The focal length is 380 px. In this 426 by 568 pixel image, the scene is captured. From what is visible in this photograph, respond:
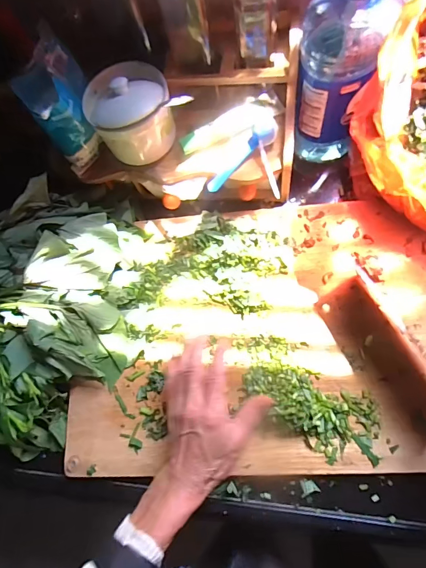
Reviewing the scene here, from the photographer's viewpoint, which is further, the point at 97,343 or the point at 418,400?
the point at 97,343

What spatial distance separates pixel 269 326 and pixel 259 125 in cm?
24.9

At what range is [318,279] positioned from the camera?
1.564 ft

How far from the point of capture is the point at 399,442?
0.409 metres

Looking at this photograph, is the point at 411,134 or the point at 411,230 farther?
the point at 411,230

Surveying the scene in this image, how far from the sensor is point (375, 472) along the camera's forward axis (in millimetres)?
405

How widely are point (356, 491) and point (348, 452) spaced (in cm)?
4.5

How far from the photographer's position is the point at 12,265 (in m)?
0.441

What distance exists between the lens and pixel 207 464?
353 millimetres

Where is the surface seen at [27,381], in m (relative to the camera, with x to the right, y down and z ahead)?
(-0.211, 0.111, 0.428)

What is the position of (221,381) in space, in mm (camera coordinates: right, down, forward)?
(9, 95, 368)

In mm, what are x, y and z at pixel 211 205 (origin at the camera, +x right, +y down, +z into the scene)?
(-2, -115, 547)

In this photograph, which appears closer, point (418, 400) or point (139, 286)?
point (418, 400)

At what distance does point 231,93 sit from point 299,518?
530 millimetres

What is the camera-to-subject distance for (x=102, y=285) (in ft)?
1.538

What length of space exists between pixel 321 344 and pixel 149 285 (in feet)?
0.757

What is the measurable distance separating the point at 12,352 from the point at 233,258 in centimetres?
28.2

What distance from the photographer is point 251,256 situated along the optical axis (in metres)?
0.475

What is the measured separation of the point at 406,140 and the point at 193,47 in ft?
0.925

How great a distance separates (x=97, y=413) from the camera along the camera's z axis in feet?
1.527

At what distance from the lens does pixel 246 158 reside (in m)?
0.478
